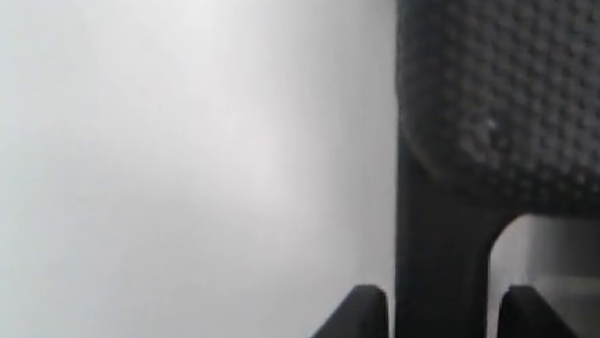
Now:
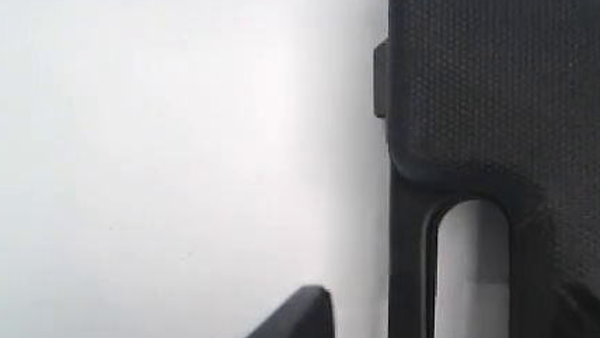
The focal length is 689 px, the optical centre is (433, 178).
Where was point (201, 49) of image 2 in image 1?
out of view
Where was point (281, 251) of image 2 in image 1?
out of view
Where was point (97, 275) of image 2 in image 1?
out of view
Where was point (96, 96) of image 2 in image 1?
out of view
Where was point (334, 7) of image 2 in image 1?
out of view
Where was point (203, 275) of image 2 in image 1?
out of view
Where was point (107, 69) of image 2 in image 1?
out of view
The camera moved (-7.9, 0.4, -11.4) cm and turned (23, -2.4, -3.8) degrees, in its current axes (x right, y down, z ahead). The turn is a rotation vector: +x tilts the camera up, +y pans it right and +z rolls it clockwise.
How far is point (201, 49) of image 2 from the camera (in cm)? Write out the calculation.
Match in image 1: out of view, so can't triangulate
Estimated depth ≈ 26.5 cm
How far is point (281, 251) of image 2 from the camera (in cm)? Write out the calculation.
Match in image 1: out of view, so can't triangulate
Estimated depth ≈ 25.5 cm
